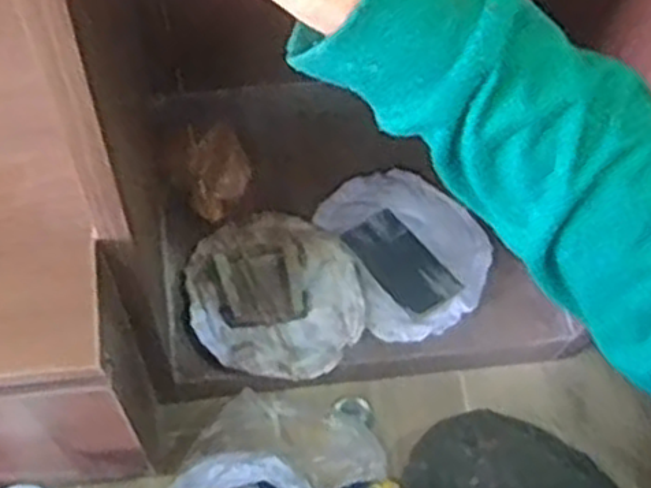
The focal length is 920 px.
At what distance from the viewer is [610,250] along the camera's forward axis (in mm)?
351

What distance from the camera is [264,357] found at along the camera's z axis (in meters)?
0.91

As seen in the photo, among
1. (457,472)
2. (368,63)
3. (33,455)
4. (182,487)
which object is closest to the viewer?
(368,63)

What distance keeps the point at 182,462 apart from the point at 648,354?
63.9cm

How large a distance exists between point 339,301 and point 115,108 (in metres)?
0.30

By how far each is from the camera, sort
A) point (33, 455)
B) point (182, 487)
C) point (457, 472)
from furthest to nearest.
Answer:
point (182, 487) → point (457, 472) → point (33, 455)

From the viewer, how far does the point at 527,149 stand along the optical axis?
0.33 metres

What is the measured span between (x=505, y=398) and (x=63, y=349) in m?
0.59

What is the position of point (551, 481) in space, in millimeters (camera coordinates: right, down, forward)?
(185, 195, 749)

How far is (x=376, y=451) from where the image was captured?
0.94 metres

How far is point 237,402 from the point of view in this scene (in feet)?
3.17

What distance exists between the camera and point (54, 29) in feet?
1.33

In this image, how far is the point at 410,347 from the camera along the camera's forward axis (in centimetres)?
95.1

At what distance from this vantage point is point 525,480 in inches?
30.00

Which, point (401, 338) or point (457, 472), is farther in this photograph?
point (401, 338)

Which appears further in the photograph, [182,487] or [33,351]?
[182,487]

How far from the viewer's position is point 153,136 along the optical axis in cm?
95.5

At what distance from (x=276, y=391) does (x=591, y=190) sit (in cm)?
68.1

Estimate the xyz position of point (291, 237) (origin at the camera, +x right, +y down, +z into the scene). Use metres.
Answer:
(-0.035, -0.007, 0.963)

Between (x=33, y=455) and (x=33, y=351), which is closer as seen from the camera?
(x=33, y=351)

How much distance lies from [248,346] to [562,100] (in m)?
0.63

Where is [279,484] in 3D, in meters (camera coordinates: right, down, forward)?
(-0.047, 0.246, 0.926)

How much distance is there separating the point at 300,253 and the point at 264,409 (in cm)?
17.1
